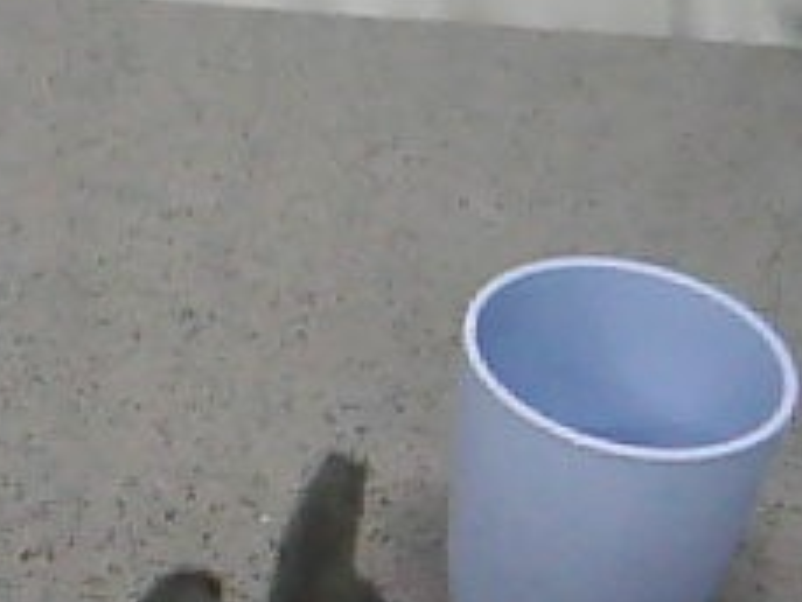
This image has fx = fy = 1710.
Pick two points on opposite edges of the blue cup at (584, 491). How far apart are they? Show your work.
Physical span ≈ 6.9 cm
Edge pixels: (454, 480), (751, 505)
Span in the image = sqrt((751 - 454)^2 + (505 - 480)^2) = 298 px
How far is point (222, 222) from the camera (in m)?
0.64
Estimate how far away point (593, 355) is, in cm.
45.1
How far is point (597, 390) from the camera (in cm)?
45.7
